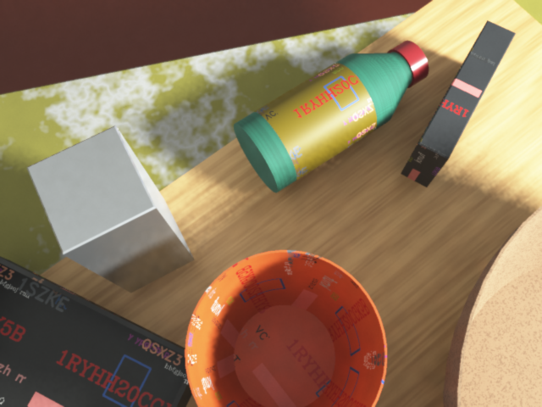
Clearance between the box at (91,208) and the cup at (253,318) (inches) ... 1.6
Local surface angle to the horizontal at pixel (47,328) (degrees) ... 0
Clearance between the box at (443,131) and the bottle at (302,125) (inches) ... 0.7
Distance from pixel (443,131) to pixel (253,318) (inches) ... 6.6
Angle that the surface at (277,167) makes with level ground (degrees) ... 48
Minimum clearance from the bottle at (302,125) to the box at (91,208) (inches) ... 2.6
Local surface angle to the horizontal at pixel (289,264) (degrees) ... 86
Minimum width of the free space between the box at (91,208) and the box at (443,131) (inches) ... 6.2
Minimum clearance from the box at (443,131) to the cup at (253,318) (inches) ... 4.2
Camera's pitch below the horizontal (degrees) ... 72
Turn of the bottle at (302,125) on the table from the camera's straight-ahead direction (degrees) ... 59
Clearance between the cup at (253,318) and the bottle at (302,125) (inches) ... 2.5
